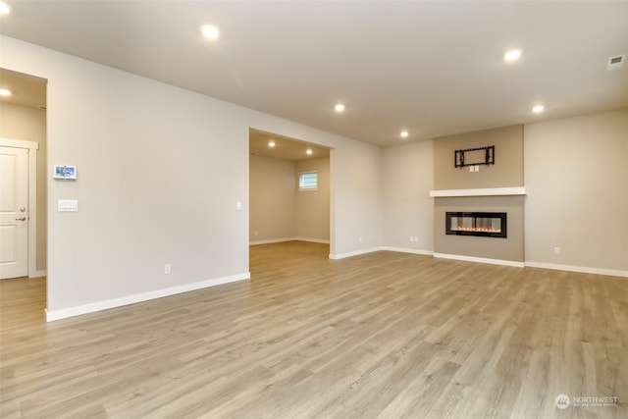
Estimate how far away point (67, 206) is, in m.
3.072
